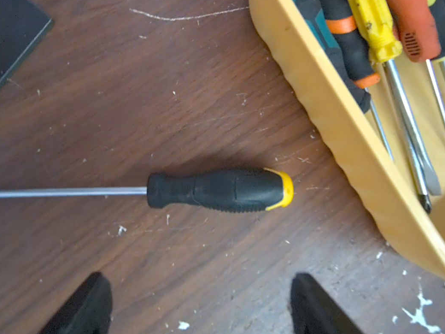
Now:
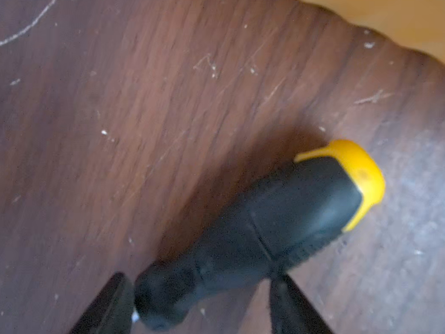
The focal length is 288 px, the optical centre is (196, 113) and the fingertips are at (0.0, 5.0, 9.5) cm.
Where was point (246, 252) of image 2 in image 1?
[224, 192]
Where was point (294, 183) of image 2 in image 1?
[261, 176]
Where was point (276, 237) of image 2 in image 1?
[241, 193]
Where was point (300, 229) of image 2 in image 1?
[252, 196]
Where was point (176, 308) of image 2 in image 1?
[169, 199]
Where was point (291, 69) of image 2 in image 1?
[276, 124]
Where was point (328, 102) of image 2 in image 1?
[284, 149]
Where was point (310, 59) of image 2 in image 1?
[286, 126]
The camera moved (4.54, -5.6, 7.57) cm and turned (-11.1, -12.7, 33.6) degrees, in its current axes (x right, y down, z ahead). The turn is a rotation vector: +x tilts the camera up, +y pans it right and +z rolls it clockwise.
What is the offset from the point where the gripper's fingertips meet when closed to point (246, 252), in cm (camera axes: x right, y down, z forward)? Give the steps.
Same point in image 1: (224, 192)
Lens distortion: small
Corrected for the turn = (224, 192) rotated by (11.1, 12.7, -33.6) degrees = (311, 92)
Shift in y = 92 - 252 = -160 px
Pixels from centre = 92 - 113 = -21 px
Depth = (focal length * move down - pixels from centre * move ahead) / shift = (288 * (-5.6) - (-21) * 7.57) / (-160) = (-1612.8 - (-158.97)) / (-160) = -1453.83 / (-160) = 9.1 cm
Right of the camera ≈ 1.6 cm
Down from the camera ≈ 4.1 cm
Offset = (right, down, depth) - fingertips = (1.6, 4.1, 9.1) - (0.0, 5.0, 9.5) = (1.6, -0.9, -0.4) cm
Would the fingertips close on that exact spot? maybe
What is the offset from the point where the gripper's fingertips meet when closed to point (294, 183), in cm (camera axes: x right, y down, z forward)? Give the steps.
Same point in image 1: (261, 176)
Lens distortion: small
Corrected for the turn = (261, 176) rotated by (11.1, 12.7, -33.6) degrees = (339, 56)
Shift in y = 56 - 183 = -127 px
Pixels from centre = 56 - 113 = -57 px
Depth = (focal length * move down - pixels from centre * move ahead) / shift = (288 * (-5.6) - (-57) * 7.57) / (-127) = (-1612.8 - (-431.49)) / (-127) = -1181.31 / (-127) = 9.3 cm
Right of the camera ≈ 3.1 cm
Down from the camera ≈ 2.1 cm
Offset = (right, down, depth) - fingertips = (3.1, 2.1, 9.3) - (0.0, 5.0, 9.5) = (3.1, -2.9, -0.2) cm
Would the fingertips close on that exact spot? no
